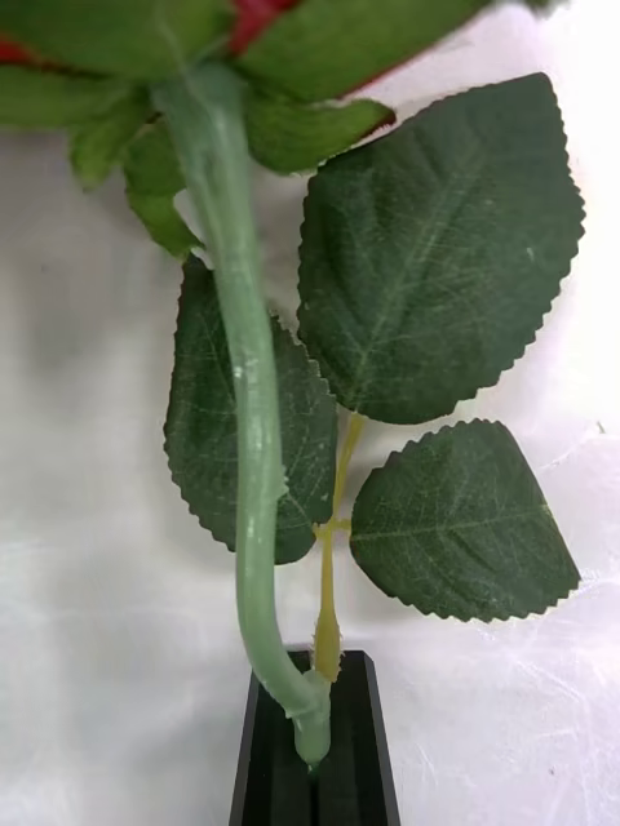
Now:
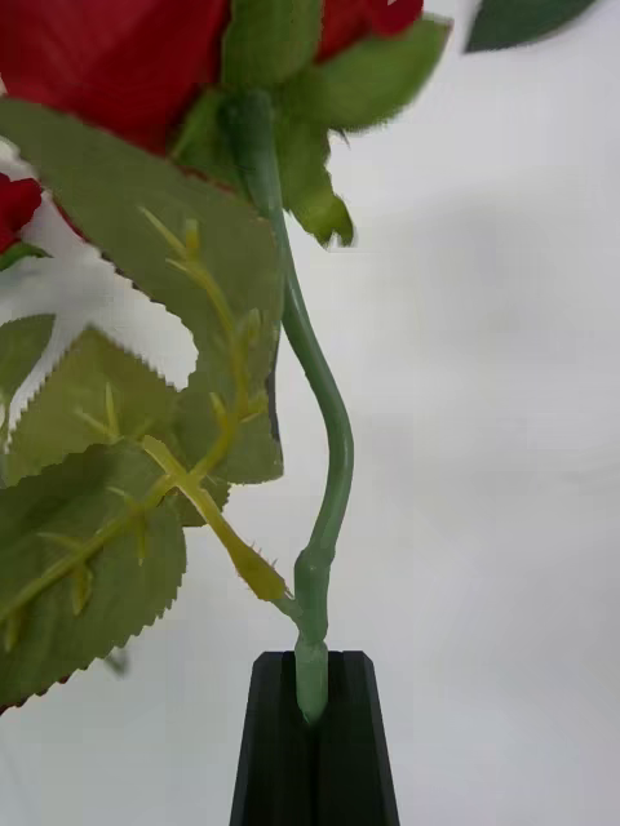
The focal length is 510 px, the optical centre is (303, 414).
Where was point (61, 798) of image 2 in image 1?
out of view
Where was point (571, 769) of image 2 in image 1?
out of view
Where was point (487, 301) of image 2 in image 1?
out of view
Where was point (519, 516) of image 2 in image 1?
out of view
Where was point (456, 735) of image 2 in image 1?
out of view
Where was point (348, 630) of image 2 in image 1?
out of view
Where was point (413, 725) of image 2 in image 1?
out of view
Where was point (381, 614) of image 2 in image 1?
out of view
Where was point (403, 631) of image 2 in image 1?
out of view
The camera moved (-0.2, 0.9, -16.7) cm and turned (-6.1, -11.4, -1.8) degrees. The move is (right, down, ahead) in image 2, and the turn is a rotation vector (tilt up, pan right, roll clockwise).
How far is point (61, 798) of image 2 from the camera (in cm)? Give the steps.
Match in image 1: out of view, so can't triangulate
Depth ≈ 34.4 cm
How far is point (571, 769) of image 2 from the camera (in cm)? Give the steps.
Match in image 1: out of view, so can't triangulate
Depth ≈ 29.3 cm
